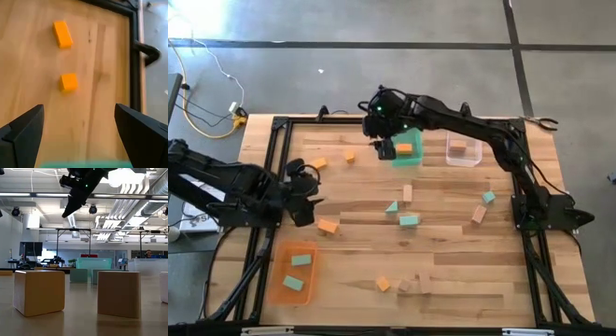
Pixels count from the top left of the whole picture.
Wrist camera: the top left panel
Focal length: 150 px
<question>Sideways, where's the orange bar @ (62, 33) compared to the fingertips (centimeters)?</question>
<answer>left by 2.0 cm</answer>
<question>In the image, to point at the orange bar @ (62, 33), up or down for the end effector?
1) up
2) down</question>
<answer>1)</answer>
